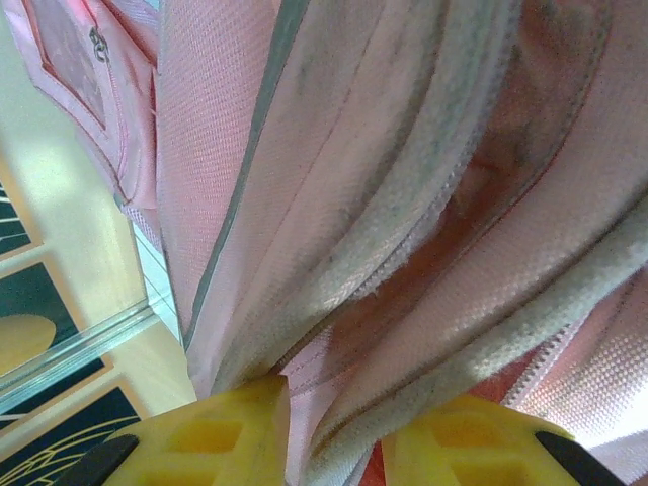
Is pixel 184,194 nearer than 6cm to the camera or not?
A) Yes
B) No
B)
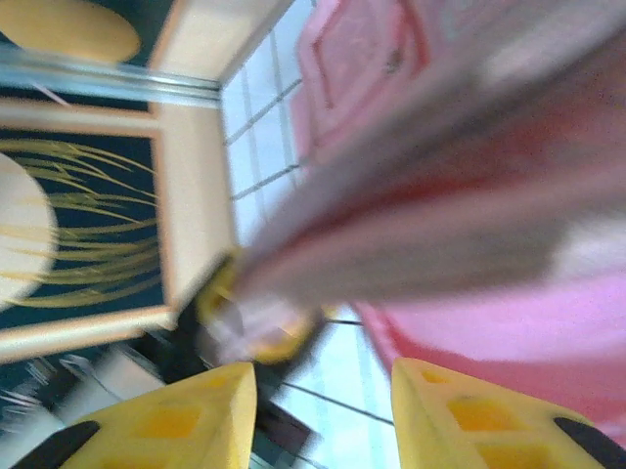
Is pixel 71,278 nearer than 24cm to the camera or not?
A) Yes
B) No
B)
